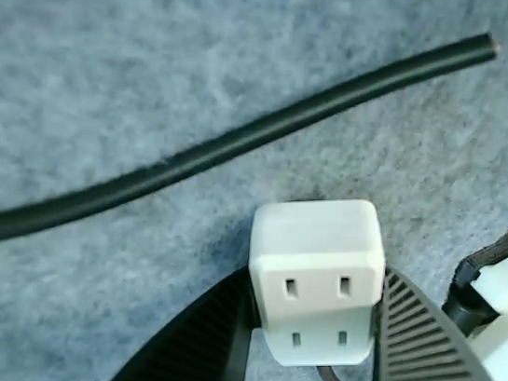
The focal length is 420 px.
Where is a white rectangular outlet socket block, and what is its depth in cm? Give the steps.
Position in the image: (318, 259)
Opposite edges: (253, 282), (382, 282)
Span in pixels = 382 - 253 = 129 px
Physical span ≈ 3.2 cm
Distance from the camera = focal length * physical span / span in pixels = 420 * 3.2 / 129 = 10.4 cm
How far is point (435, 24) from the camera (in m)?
0.100
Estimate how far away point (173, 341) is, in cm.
9.7
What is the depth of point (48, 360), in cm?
12.0
